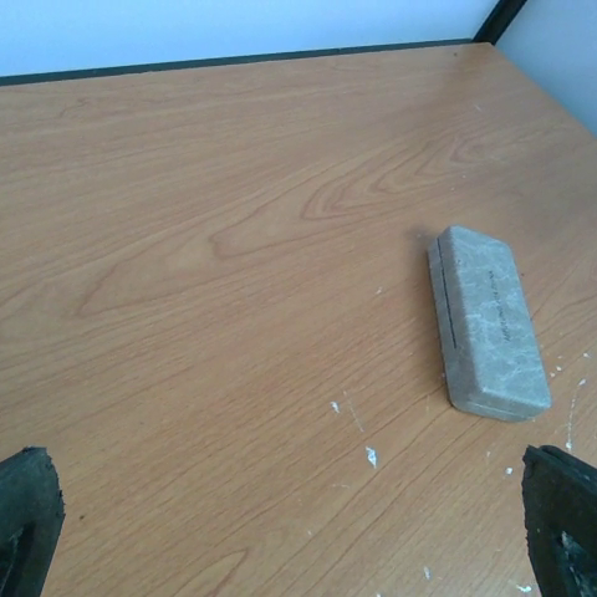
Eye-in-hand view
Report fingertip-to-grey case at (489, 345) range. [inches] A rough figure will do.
Around 12 inches to the grey case.

